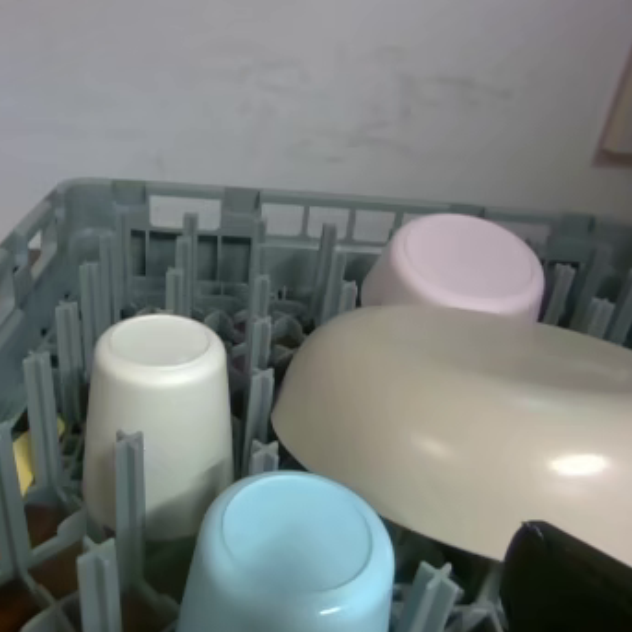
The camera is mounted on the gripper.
**Question:** You're looking through the wrist camera. How would you move to aim straight at the blue cup near (279, 564), in millimetres?
**Answer:** Right by 14 mm, then down by 57 mm

**Question:** How far must the jaws travel forward to reach the level of the blue cup near (279, 564), in millimetres?
**Answer:** 52 mm

